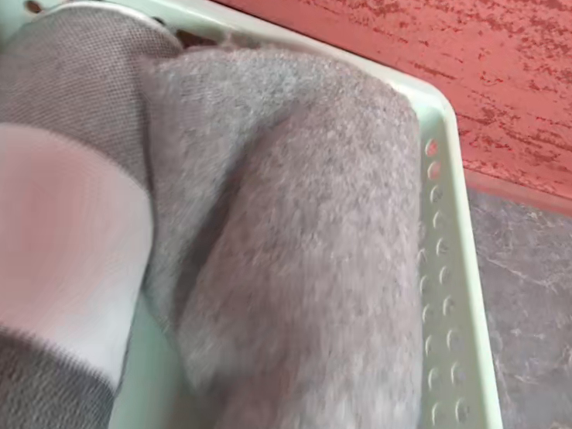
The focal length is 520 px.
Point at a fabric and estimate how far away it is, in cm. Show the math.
Position in the image: (282, 282)
Edges: (177, 344), (420, 341)
Size in the image = √((420 − 177)² + (344 − 341)²) = 243 px
True size ≈ 10.0 cm
Depth = focal length × true size ÷ size in the image = 520 × 10.0 ÷ 243 = 21.4 cm
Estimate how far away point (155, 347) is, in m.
0.260
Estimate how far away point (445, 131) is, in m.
0.291
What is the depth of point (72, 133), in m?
0.216
